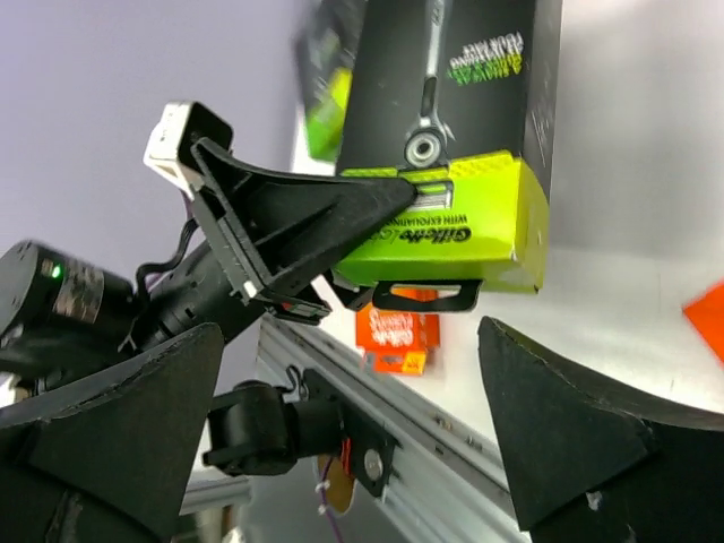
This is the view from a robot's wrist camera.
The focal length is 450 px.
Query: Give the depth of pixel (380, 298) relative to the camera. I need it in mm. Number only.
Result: 242
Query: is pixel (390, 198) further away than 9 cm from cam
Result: yes
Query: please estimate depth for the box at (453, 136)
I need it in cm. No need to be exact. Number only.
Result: 20
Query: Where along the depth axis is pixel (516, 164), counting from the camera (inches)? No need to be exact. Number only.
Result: 7
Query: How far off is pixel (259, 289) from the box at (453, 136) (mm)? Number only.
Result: 112
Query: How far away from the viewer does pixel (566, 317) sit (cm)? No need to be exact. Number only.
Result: 29
